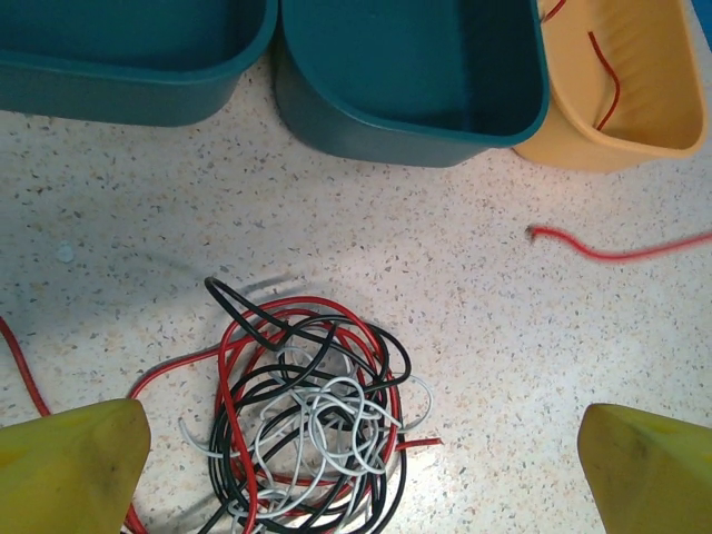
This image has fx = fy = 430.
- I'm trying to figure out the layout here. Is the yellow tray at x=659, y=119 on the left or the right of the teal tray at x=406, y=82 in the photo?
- right
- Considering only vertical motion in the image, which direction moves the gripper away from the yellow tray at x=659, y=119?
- down
